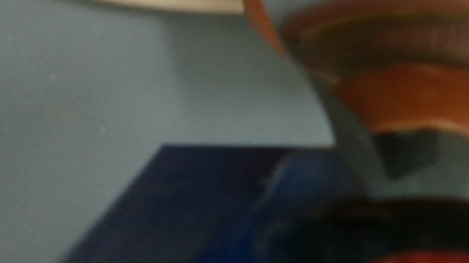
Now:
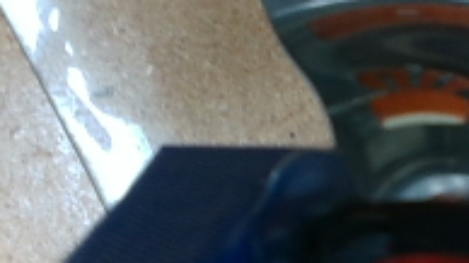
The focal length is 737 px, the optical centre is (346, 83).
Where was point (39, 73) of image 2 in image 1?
out of view
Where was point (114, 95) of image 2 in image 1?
out of view
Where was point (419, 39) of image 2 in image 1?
moved
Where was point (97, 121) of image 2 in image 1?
out of view
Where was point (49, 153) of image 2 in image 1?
out of view
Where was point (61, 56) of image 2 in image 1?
out of view
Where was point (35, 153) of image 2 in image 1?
out of view
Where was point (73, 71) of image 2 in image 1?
out of view
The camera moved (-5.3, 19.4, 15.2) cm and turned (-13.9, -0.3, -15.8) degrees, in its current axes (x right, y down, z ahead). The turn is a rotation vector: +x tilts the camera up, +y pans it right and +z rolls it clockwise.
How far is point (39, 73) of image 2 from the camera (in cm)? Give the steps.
Match in image 1: out of view, so can't triangulate
Depth: about 24.0 cm
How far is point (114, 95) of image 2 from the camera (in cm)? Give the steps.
Match in image 1: out of view, so can't triangulate
Depth: about 24.2 cm
